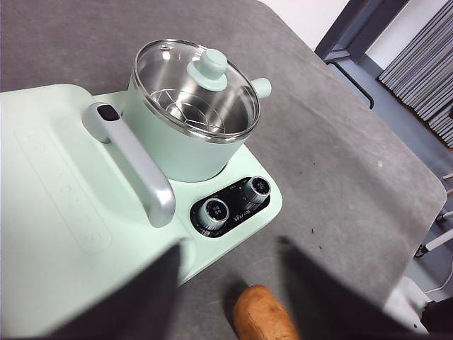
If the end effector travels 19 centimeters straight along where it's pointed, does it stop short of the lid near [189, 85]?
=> yes
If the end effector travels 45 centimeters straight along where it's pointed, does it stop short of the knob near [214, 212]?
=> no
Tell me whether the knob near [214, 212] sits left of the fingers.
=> yes
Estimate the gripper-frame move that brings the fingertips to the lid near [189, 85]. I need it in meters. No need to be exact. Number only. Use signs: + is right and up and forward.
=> -0.05, 0.03, 0.29
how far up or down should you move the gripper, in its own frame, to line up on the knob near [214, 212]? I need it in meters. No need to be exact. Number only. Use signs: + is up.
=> -0.10
